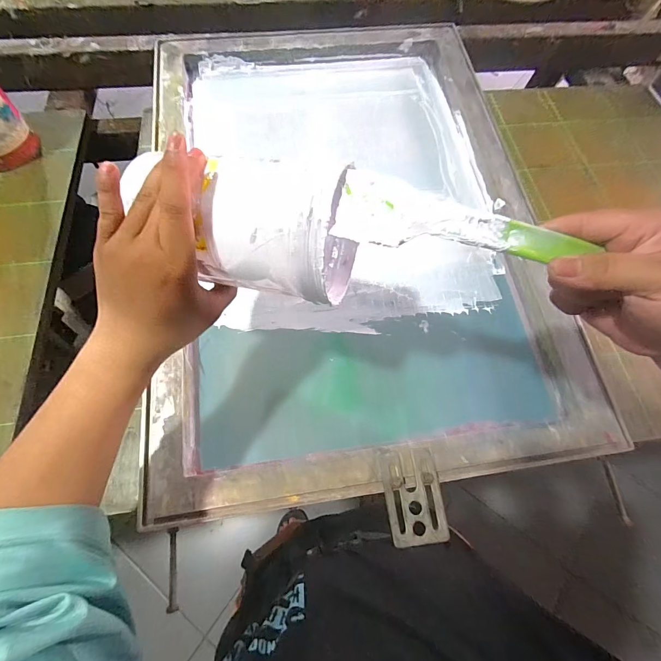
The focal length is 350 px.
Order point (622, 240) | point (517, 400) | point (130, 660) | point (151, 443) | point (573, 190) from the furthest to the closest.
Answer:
point (573, 190) > point (517, 400) > point (151, 443) > point (130, 660) > point (622, 240)

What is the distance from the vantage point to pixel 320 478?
337mm

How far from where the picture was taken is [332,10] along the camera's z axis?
2.251 feet

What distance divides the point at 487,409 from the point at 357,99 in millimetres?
493

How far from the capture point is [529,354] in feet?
1.37

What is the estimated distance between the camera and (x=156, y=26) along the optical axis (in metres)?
0.65

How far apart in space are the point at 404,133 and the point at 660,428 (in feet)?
1.62

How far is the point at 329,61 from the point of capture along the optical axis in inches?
22.78

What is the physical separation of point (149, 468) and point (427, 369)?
303mm

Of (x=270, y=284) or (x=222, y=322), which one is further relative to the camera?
(x=222, y=322)

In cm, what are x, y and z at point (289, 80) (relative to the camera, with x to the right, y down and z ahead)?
(-6.5, -39.7, 56.3)

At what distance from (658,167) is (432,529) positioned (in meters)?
0.66

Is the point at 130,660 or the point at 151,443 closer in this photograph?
the point at 130,660

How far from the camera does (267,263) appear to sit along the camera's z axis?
0.22m

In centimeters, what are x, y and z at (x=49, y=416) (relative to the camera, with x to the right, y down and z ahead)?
(-16.8, 5.1, 21.1)

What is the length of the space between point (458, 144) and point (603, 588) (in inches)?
52.64

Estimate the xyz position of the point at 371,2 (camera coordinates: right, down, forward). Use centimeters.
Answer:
(8.1, -64.2, 69.5)

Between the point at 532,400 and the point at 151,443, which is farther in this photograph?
the point at 532,400

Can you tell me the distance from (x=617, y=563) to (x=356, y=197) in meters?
1.43

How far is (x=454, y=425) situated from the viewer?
387 mm

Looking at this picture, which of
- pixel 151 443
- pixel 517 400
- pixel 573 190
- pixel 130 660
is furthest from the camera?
pixel 573 190

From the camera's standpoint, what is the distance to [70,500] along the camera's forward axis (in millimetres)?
216

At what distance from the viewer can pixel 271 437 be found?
1.250 ft
